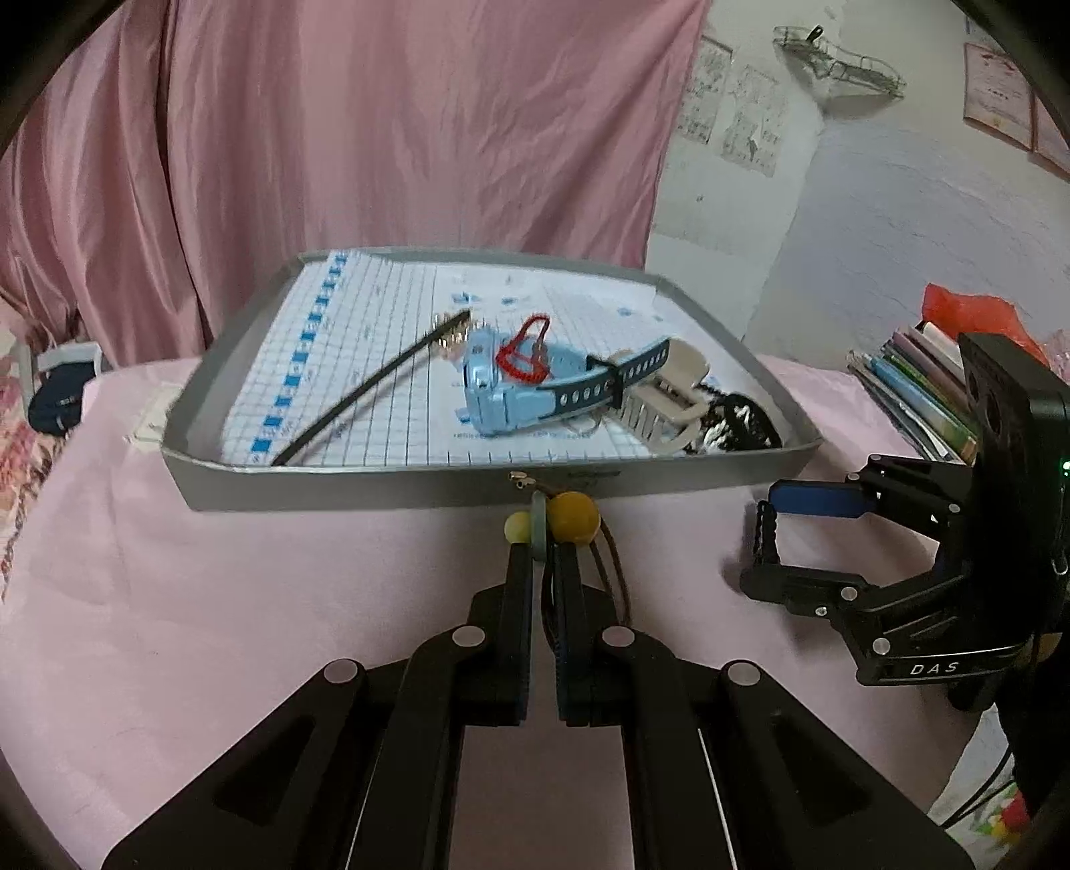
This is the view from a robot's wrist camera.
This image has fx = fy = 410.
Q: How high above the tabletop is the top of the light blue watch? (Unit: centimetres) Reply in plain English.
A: It reaches 4.3 centimeters.
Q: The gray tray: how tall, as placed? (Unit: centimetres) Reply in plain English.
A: It stands 3.2 centimeters high.
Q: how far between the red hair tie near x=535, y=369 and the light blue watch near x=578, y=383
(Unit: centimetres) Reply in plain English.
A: I get 2.0 centimeters.
